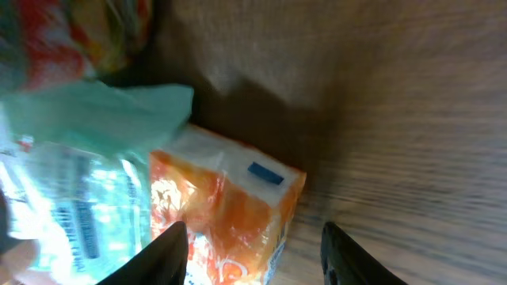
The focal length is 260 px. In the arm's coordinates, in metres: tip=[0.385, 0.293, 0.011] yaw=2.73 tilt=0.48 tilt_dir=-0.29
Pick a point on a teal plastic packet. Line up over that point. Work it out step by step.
Teal plastic packet: pixel (83, 129)
Where the gripper would land: (250, 236)
Offset right in the picture ~ -0.064 m
Offset up in the picture ~ 0.036 m
Picture right, in the arm's axes = (cos(yaw), sin(yaw)) = (cos(2.73), sin(2.73)) = (-0.916, 0.400)
Picture up, in the arm's axes = (-sin(yaw), cos(yaw)) = (-0.400, -0.916)
Move = offset right * picture right + offset up * picture up = -0.064 * (-0.916, 0.400) + 0.036 * (-0.400, -0.916) = (0.044, -0.059) m
New position = tip + move = (0.385, 0.293) + (0.044, -0.059) = (0.429, 0.234) m
Distance to move = sqrt(0.044**2 + (-0.059)**2) = 0.074 m
Lined up before the move (within 0.02 m)? 0.074 >= 0.02, so no
